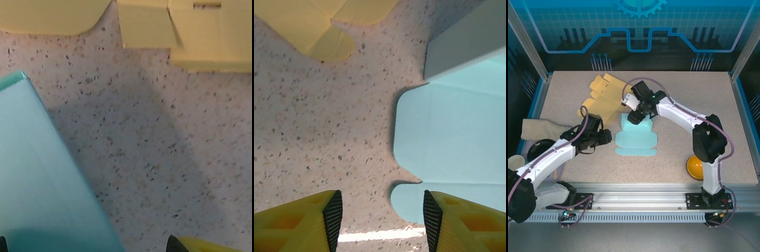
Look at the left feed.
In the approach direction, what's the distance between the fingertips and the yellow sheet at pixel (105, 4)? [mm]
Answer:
The yellow sheet at pixel (105, 4) is 161 mm ahead.
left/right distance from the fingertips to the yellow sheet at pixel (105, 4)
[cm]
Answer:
Looks like 1.4 cm right.
